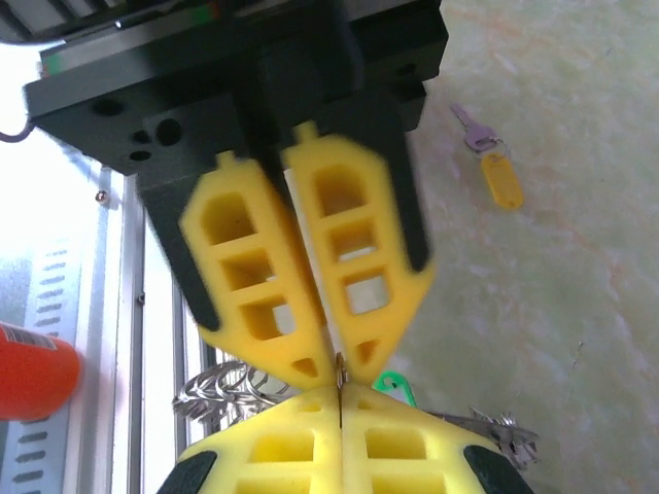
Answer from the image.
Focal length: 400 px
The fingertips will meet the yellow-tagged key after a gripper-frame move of 0.123 m to the right, 0.002 m up and 0.236 m forward.
